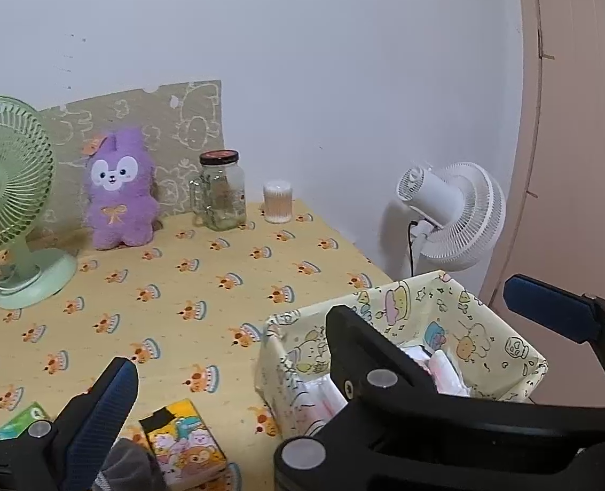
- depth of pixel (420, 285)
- Around 30.3 centimeters
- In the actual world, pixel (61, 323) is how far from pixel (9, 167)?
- Around 22.3 centimeters
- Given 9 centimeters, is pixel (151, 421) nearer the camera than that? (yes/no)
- No
